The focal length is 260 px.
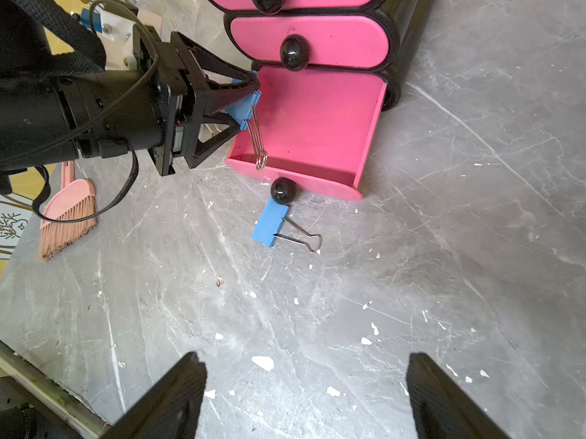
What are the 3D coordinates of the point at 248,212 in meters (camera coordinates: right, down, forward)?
(-0.056, -0.008, 0.346)

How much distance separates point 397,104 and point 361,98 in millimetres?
44

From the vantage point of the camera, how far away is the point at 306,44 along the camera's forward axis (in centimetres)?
25.8

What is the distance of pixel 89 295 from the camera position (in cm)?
40.8

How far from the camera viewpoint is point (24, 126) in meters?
0.17

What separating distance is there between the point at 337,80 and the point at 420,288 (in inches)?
9.92

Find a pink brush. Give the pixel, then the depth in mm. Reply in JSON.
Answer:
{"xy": [68, 216], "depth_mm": 469}

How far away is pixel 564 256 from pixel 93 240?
59.9 centimetres

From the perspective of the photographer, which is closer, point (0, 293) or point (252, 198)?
point (252, 198)

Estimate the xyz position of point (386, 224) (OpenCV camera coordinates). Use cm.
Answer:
(10.1, 0.5, 27.8)

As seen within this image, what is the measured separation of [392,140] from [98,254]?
1.518ft

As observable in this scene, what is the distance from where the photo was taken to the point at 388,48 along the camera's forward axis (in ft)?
0.75

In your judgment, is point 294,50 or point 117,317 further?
point 117,317

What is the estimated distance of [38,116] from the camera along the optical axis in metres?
0.17

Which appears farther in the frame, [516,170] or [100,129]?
[516,170]

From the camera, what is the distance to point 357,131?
1.009ft

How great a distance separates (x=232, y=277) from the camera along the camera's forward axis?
1.070ft

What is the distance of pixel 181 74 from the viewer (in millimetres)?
207
